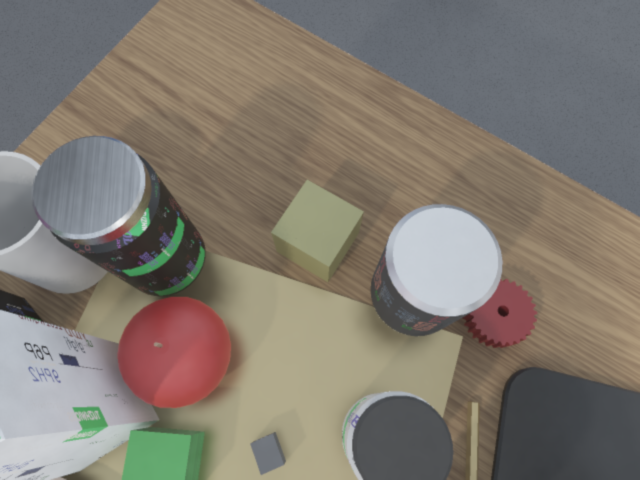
<question>The jar @ (118, 215) is how far from the camera in m? No need to be exact. Leave out the unit.</question>
<answer>0.28</answer>
<question>Depth-wise, how much farther is the spot at pixel (526, 268) than the spot at pixel (122, 156) in m? No need to be exact. Leave out the unit.</question>
<answer>0.14</answer>
<question>The block @ (268, 453) to the jar @ (118, 215), how far in m? No need to be exact. Leave out the unit.</question>
<answer>0.20</answer>
<question>How far away does the block @ (268, 453) sit from the point where this was shot in m? No need to be exact. Leave out the unit.</question>
<answer>0.36</answer>
<question>What's the depth of the spot at pixel (16, 322) in this frame in m? No need to be exact. Leave out the unit.</question>
<answer>0.26</answer>
<question>Along the viewing direction, how far away is the spot at pixel (320, 265) in m? No need to be exact. Leave out the unit.</question>
<answer>0.38</answer>
<question>Tell me the distance from the viewpoint to the spot at pixel (120, 294). I need it in m. No need to be exact. Leave out the unit.</question>
<answer>0.42</answer>
